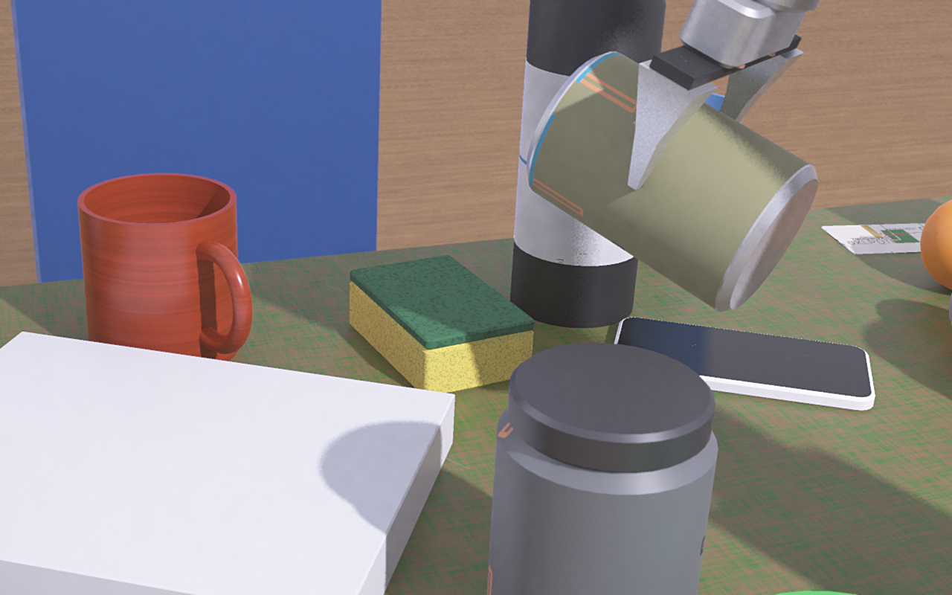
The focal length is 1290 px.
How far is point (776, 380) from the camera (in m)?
0.69
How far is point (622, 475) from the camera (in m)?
0.43
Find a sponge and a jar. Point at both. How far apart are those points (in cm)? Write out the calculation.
Sponge: at (439, 323), depth ≈ 67.7 cm
Jar: at (602, 474), depth ≈ 43.1 cm
Offset in the image plane ≈ 7.6 cm
Depth offset = 67.7 - 43.1 = 24.6 cm
Distance = √(offset in the image plane² + depth offset²) = √(7.6² + 24.6²) = 25.7 cm
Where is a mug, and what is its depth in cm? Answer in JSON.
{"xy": [164, 265], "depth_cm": 65.2}
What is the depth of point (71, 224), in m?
1.98
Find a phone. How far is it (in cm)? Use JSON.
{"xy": [761, 363], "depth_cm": 71.4}
